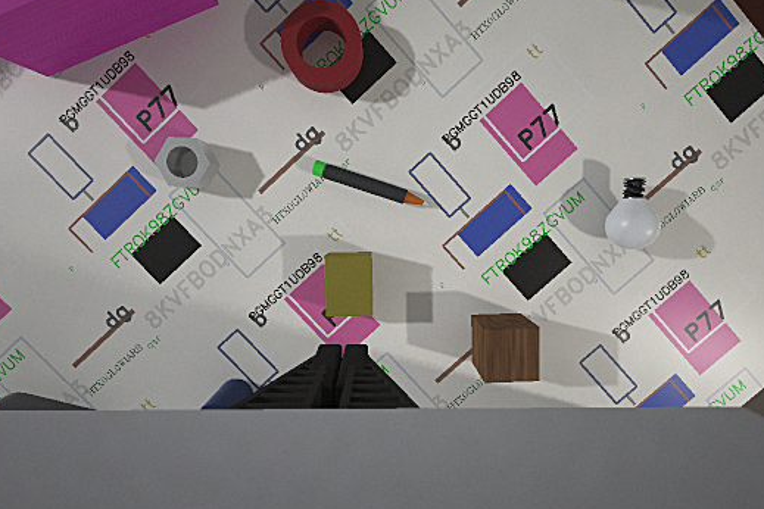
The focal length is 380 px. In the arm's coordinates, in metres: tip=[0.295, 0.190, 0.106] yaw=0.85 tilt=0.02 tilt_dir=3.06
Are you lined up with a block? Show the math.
Block: at (349, 284)
Going straight down, the gripper lands at: (364, 282)
Gap right in the picture ≈ -0.010 m
Gap up in the picture ≈ -0.001 m
Picture right, in the arm's axes = (cos(yaw), sin(yaw)) = (cos(0.85), sin(0.85)) = (0.660, 0.751)
Picture up, in the arm's axes = (-sin(yaw), cos(yaw)) = (-0.751, 0.660)
Move = gap right · picture right + gap up · picture up = -0.010 · (0.660, 0.751) + (-0.001) · (-0.751, 0.660) = (-0.006, -0.008) m
Target = tip + move = (0.295, 0.190) + (-0.006, -0.008) = (0.289, 0.182) m
Length of the move = √((-0.006)² + (-0.008)²) = 0.010 m
Lined up (within 0.02 m)? 0.010 < 0.02, so yes
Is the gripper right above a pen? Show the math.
Pen: at (365, 183)
Going straight down, the gripper lands at: (364, 282)
Gap right in the picture ≈ -0.001 m
Gap up in the picture ≈ 0.067 m
Picture right, in the arm's axes = (cos(yaw), sin(yaw)) = (cos(0.85), sin(0.85)) = (0.660, 0.751)
Picture up, in the arm's axes = (-sin(yaw), cos(yaw)) = (-0.751, 0.660)
Move = gap right · picture right + gap up · picture up = -0.001 · (0.660, 0.751) + 0.067 · (-0.751, 0.660) = (-0.051, 0.043) m
Target = tip + move = (0.295, 0.190) + (-0.051, 0.043) = (0.244, 0.233) m
Length of the move = √((-0.051)² + 0.043²) = 0.067 m
Lined up (within 0.02 m)? 0.067 ≥ 0.02, so no
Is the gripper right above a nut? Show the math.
Nut: at (174, 159)
Going straight down, the gripper lands at: (364, 282)
Gap right in the picture ≈ -0.132 m
Gap up in the picture ≈ 0.082 m
Picture right, in the arm's axes = (cos(yaw), sin(yaw)) = (cos(0.85), sin(0.85)) = (0.660, 0.751)
Picture up, in the arm's axes = (-sin(yaw), cos(yaw)) = (-0.751, 0.660)
Move = gap right · picture right + gap up · picture up = -0.132 · (0.660, 0.751) + 0.082 · (-0.751, 0.660) = (-0.149, -0.045) m
Target = tip + move = (0.295, 0.190) + (-0.149, -0.045) = (0.146, 0.145) m
Length of the move = √((-0.149)² + (-0.045)²) = 0.156 m
Lined up (within 0.02 m)? 0.156 ≥ 0.02, so no
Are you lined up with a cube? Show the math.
Cube: at (505, 347)
Going straight down, the gripper lands at: (364, 282)
Gap right in the picture ≈ 0.092 m
Gap up in the picture ≈ -0.039 m
Picture right, in the arm's axes = (cos(yaw), sin(yaw)) = (cos(0.85), sin(0.85)) = (0.660, 0.751)
Picture up, in the arm's axes = (-sin(yaw), cos(yaw)) = (-0.751, 0.660)
Move = gap right · picture right + gap up · picture up = 0.092 · (0.660, 0.751) + (-0.039) · (-0.751, 0.660) = (0.090, 0.043) m
Target = tip + move = (0.295, 0.190) + (0.090, 0.043) = (0.385, 0.233) m
Length of the move = √(0.090² + 0.043²) = 0.100 m
Lined up (within 0.02 m)? 0.100 ≥ 0.02, so no
